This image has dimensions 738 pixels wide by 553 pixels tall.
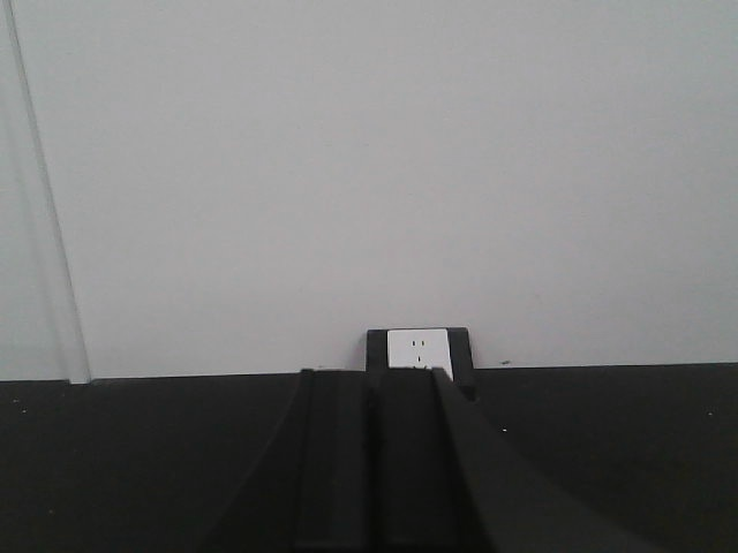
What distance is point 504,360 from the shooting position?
85.3cm

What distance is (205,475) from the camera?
0.652m

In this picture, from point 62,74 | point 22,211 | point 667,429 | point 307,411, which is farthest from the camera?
point 22,211

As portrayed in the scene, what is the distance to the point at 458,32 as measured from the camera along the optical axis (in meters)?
0.718

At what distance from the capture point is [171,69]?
740mm

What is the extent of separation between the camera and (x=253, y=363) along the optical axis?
2.849 ft

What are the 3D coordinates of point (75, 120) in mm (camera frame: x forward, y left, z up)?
(762, 390, 183)

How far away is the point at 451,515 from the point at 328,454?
2.2 cm

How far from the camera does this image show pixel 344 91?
0.743 meters

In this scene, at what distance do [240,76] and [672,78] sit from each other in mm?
551

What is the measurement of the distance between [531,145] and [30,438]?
2.474ft

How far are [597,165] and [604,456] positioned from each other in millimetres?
368

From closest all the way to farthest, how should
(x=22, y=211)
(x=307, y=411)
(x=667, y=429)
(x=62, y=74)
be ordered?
1. (x=307, y=411)
2. (x=667, y=429)
3. (x=62, y=74)
4. (x=22, y=211)

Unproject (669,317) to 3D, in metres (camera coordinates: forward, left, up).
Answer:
(0.823, -0.430, -0.086)

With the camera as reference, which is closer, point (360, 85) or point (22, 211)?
point (360, 85)

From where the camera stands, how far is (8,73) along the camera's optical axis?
740 mm

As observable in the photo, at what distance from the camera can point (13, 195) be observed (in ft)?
2.594

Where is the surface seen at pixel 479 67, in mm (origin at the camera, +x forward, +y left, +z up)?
(729, -140, 243)

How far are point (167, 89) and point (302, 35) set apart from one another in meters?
0.191

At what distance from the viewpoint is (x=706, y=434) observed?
2.222 ft

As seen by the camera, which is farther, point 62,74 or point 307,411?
point 62,74

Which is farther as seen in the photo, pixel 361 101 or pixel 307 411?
pixel 361 101
